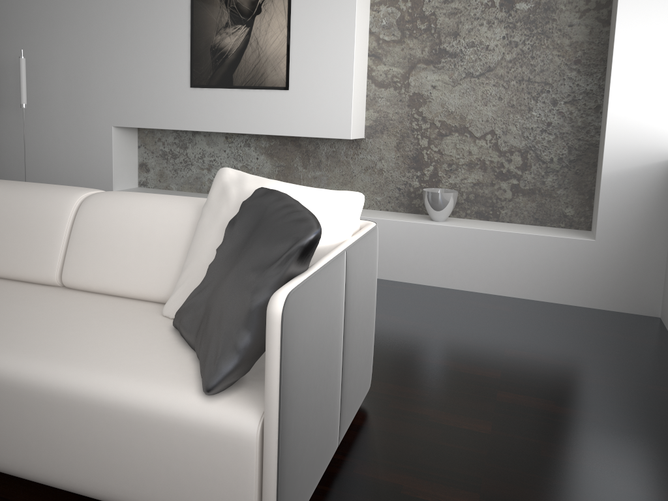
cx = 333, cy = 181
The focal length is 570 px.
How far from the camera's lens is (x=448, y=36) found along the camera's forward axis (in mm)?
3614

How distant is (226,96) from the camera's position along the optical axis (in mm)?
3882

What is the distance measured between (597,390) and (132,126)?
3377mm

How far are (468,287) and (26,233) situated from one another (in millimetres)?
2394

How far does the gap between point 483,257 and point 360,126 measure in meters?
1.14

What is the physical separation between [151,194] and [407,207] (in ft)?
6.65

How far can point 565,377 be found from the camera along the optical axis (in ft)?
7.71

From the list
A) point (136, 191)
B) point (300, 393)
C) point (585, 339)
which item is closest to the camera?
point (300, 393)

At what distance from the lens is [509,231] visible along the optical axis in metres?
3.34

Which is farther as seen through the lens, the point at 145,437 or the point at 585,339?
the point at 585,339

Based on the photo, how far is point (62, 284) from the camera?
213 cm

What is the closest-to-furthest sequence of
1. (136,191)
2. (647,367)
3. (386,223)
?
(647,367)
(386,223)
(136,191)

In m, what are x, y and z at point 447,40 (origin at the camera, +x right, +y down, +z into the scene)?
(0.71, -0.89, 3.62)

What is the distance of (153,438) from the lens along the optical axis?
133 cm

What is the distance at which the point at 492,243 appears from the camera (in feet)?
11.1

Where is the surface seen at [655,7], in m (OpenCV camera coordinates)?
(1.66, -0.90, 2.97)

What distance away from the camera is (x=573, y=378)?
7.69ft

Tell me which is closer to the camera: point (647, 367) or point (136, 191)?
point (647, 367)

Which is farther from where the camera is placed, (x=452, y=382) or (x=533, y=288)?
(x=533, y=288)

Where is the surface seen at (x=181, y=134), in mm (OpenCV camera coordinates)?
(-1158, -361, 4366)

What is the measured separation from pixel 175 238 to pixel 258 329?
0.75 m

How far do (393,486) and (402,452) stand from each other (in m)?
0.17

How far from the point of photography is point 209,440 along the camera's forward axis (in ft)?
4.23
